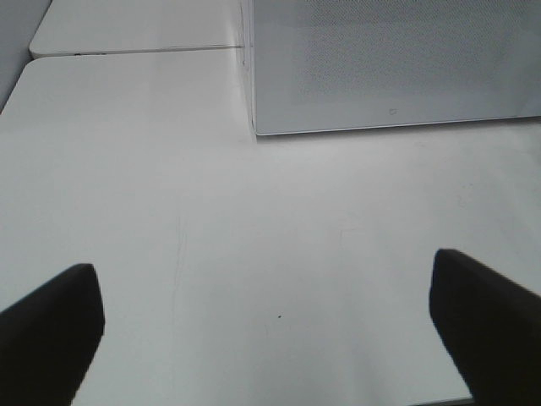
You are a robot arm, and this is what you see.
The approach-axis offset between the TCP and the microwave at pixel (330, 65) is 37.6 cm.
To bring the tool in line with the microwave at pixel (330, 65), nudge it right.
